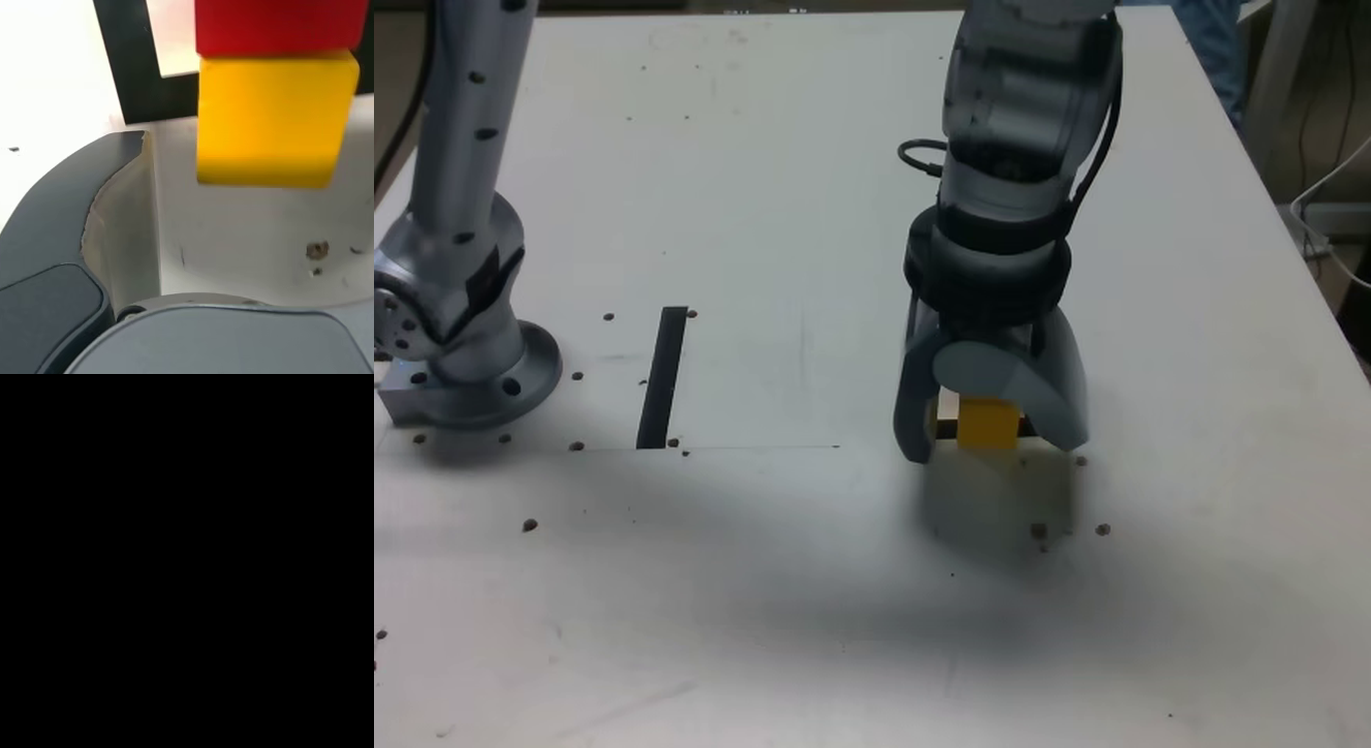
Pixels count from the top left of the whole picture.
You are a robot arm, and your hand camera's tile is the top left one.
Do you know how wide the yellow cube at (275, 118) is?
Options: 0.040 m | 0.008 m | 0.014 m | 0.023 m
0.040 m
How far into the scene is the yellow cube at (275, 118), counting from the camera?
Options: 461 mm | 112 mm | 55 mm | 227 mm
112 mm
